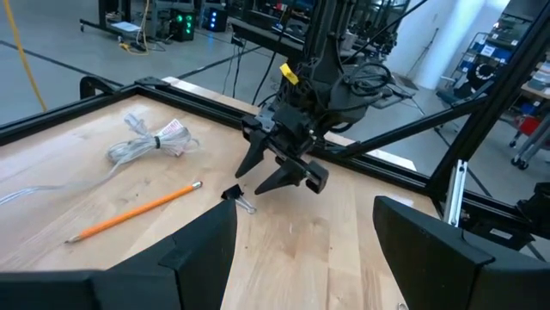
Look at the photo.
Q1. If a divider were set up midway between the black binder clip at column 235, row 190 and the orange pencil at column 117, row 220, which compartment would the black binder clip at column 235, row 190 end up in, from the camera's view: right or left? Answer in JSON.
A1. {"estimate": "right"}

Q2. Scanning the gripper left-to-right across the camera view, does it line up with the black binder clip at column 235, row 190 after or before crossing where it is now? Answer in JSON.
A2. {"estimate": "before"}

